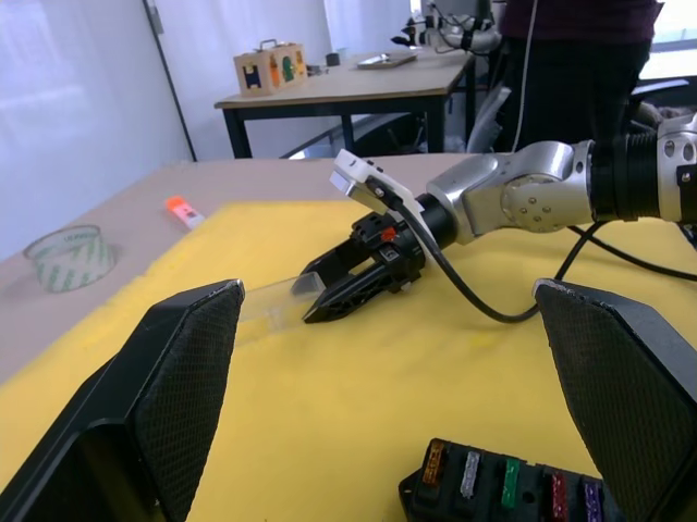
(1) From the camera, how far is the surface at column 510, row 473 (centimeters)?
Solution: 17.7 centimeters
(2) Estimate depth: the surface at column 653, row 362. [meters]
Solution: 0.064 meters
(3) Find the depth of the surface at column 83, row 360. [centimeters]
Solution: 34.9 centimeters
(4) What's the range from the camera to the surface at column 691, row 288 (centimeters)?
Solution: 30.2 centimeters
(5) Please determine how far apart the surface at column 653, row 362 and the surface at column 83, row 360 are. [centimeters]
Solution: 39.4 centimeters
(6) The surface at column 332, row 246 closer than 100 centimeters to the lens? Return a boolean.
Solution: True
